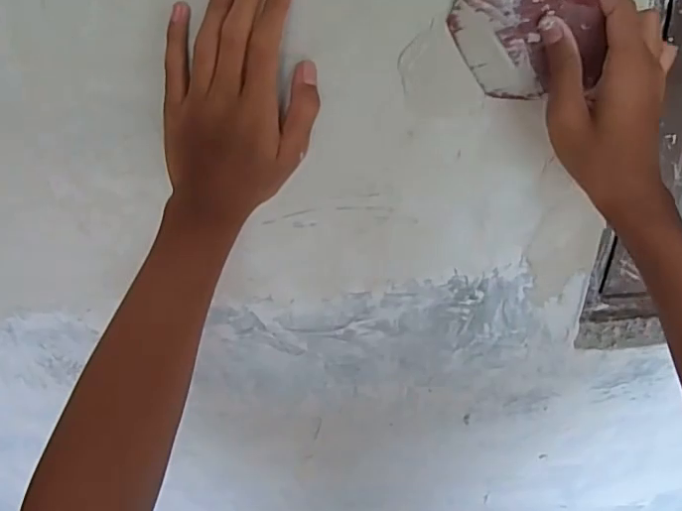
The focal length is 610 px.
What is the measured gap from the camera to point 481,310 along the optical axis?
1.697 ft

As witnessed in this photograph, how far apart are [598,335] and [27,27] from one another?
56.5 centimetres

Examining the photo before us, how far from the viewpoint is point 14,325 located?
54.3cm

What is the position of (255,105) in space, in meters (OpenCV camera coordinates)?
(-0.053, -0.091, 0.362)

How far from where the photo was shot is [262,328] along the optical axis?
0.535 meters

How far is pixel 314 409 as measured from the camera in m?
0.607

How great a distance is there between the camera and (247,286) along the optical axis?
19.72 inches

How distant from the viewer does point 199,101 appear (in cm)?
36.8

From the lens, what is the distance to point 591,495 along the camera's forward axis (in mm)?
772

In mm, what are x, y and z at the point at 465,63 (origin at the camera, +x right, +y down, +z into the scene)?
(81, -125, 378)

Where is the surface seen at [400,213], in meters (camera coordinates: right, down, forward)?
(0.044, -0.031, 0.458)

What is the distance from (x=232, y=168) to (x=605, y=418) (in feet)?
1.687

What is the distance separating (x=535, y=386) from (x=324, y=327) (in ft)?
0.745

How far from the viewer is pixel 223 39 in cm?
34.2

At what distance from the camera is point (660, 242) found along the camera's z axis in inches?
12.85
